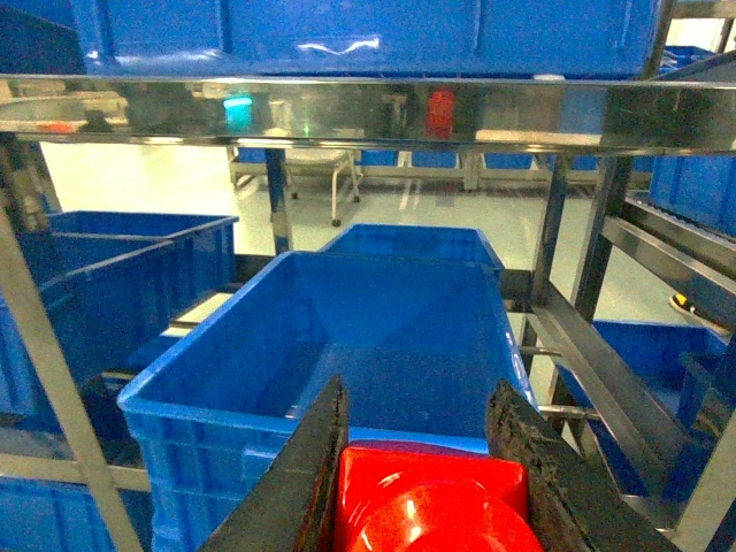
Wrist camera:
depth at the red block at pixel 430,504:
6.7 cm
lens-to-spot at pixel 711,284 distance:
60.9 cm
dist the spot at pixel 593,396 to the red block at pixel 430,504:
75.5 cm
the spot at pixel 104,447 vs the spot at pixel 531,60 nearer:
the spot at pixel 531,60
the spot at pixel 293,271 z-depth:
73.9 cm
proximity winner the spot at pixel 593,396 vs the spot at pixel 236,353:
the spot at pixel 236,353
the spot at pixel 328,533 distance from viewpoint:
7.4 cm
